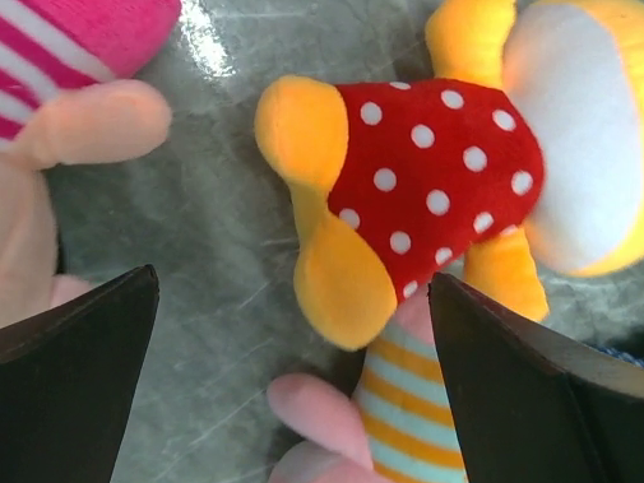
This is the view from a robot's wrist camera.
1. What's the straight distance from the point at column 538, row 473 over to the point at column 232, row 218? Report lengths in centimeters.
16.8 cm
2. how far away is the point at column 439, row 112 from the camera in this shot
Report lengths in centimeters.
17.5 cm
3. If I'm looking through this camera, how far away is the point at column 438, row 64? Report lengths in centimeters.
19.2 cm
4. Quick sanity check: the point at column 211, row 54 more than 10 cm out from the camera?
yes
